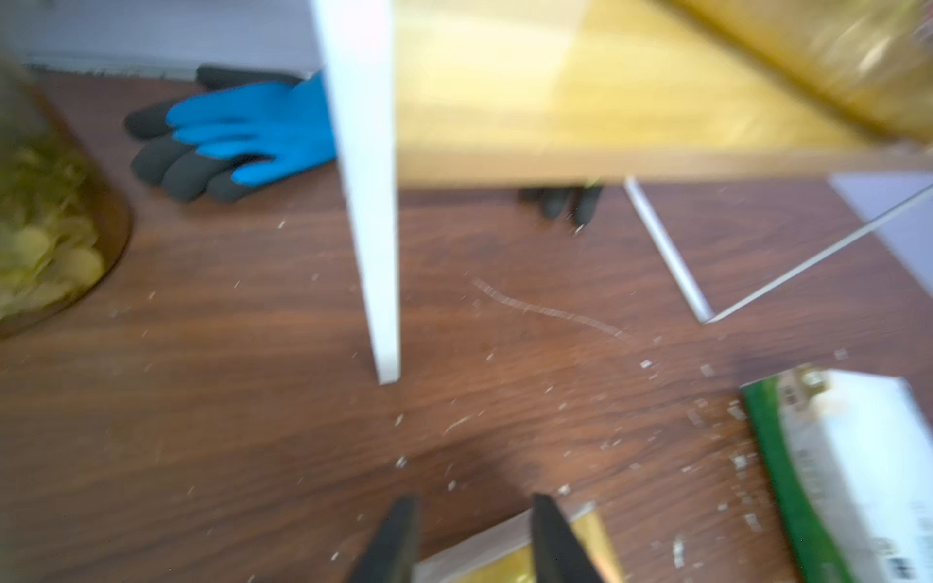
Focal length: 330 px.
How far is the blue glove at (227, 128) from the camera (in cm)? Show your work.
True size ≈ 8.6 cm
Edges: (219, 90), (242, 196)
Size in the image = √((242 − 219)² + (196 − 90)²) = 108 px
Distance = focal length × true size / size in the image = 330 × 8.6 / 108 = 26.3 cm
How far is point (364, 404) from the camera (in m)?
0.206
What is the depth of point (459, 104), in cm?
9.0
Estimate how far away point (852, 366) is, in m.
0.314
